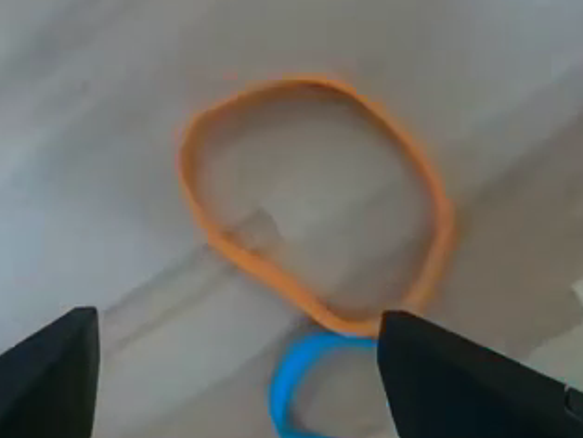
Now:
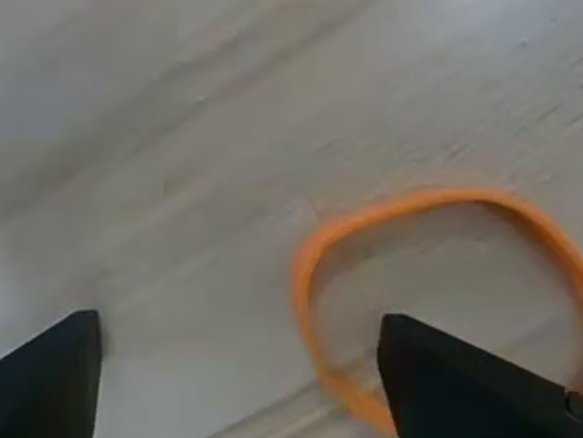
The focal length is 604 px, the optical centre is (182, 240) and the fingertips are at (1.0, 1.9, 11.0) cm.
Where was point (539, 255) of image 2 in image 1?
[367, 129]
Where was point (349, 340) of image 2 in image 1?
[233, 205]
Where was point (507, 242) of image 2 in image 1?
[339, 119]
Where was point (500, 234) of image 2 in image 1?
[332, 113]
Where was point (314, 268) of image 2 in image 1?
[191, 150]
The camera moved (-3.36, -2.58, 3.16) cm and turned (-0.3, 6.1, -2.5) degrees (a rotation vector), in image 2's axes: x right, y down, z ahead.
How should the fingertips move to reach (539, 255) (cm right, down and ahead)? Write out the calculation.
Same point in image 1: (367, 129)
Lens distortion: small
Without the rotation = (367, 129) rotated by (0.3, -6.1, 2.5) degrees = (303, 135)
Parallax in x = 303 - 539 = -236 px
Pixels from centre = 303 - 182 = 121 px
Depth = (focal length · move right - pixels from centre · move ahead) / parallax = (604 · (-3.36) - 121 · 3.16) / (-236) = (-2029.44 - 382.36) / (-236) = -2411.8 / (-236) = 10.2 cm
Right of the camera = (x - centre x) · depth / focal length = (539 - 182) · 10.2 / 604 = 6.0 cm
Down from the camera = (y - centre y) · depth / focal length = (255 - 240) · 10.2 / 604 = 0.3 cm
Offset = (right, down, depth) - fingertips = (6.0, 0.3, 10.2) - (1.0, 1.9, 11.0) = (5.0, -1.6, -0.8) cm
If I closed now, would that point be between the fingertips? no
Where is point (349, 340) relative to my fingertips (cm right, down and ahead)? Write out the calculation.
Same point in image 1: (233, 205)
Lens distortion: small
Without the rotation = (233, 205) rotated by (0.3, -6.1, 2.5) degrees = (170, 203)
Parallax in x = 170 - 349 = -179 px
Pixels from centre = 170 - 182 = -12 px
Depth = (focal length · move right - pixels from centre · move ahead) / parallax = (604 · (-3.36) - (-12) · 3.16) / (-179) = (-2029.44 - (-37.92)) / (-179) = -1991.52 / (-179) = 11.1 cm
Right of the camera = (x - centre x) · depth / focal length = (349 - 182) · 11.1 / 604 = 3.1 cm
Down from the camera = (y - centre y) · depth / focal length = (340 - 240) · 11.1 / 604 = 1.8 cm
Offset = (right, down, depth) - fingertips = (3.1, 1.8, 11.1) - (1.0, 1.9, 11.0) = (2.1, -0.1, 0.1) cm
If I closed now, would that point be between the fingertips? maybe
